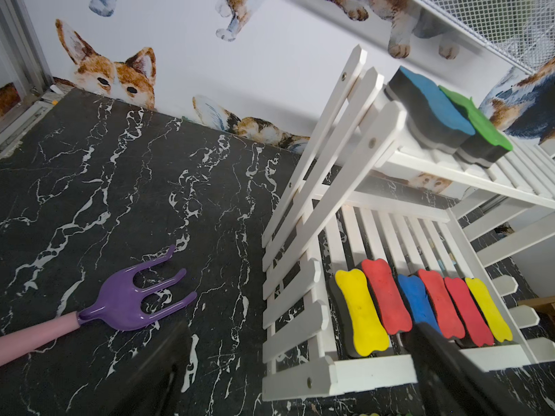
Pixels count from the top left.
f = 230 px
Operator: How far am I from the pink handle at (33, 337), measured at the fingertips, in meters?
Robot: Around 0.293 meters
